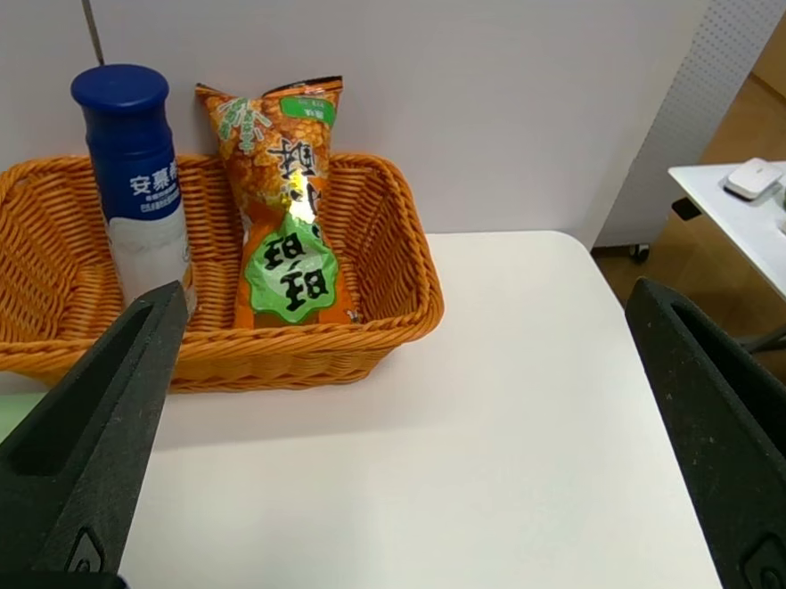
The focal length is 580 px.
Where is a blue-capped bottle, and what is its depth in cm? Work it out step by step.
Location: (118, 90)
Edge pixels: (100, 194), (178, 185)
Size in the image = sqrt((178 - 100)^2 + (194 - 185)^2) = 79 px
Real size: about 4.4 cm
Distance = focal length * real size / size in the image = 580 * 4.4 / 79 = 32.3 cm
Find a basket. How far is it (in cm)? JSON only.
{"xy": [30, 301], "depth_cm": 40.0}
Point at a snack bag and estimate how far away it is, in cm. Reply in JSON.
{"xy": [272, 127], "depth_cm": 38.0}
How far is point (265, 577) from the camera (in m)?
0.319
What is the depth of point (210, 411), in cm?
39.3
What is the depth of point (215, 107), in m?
0.391
